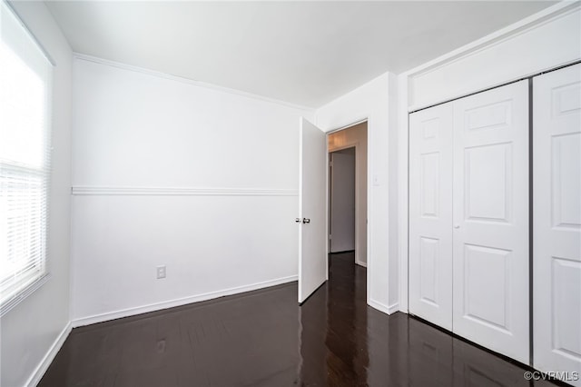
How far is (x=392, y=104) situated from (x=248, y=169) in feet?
5.77

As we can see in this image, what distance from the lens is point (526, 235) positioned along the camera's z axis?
166cm

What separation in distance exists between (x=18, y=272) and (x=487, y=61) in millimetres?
3431

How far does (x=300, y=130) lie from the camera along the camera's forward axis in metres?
2.65

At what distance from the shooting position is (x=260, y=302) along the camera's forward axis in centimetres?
260

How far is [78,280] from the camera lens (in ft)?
6.78

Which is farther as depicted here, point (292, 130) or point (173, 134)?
point (292, 130)

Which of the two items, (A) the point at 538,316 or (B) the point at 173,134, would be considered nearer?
(A) the point at 538,316

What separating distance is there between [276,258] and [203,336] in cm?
132

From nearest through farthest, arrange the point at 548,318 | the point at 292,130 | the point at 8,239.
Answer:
the point at 8,239 → the point at 548,318 → the point at 292,130

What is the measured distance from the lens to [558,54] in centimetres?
154

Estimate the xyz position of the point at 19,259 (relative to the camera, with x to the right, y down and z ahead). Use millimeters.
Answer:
(-1502, 365, 1316)

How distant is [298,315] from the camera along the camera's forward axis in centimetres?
232

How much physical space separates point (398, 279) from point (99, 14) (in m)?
3.31

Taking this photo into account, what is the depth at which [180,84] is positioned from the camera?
2533mm

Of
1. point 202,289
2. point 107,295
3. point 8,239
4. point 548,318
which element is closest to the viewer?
point 8,239

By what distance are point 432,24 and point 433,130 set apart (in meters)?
0.85

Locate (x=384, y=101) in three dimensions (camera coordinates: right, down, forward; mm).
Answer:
(956, -938, 2418)

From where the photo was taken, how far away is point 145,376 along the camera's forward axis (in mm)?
1519

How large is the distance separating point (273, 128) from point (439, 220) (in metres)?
2.16

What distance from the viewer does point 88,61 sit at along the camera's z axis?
2.13 m

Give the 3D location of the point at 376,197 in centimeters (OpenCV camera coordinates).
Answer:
(90, 4, 250)

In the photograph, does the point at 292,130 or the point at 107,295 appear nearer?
the point at 107,295
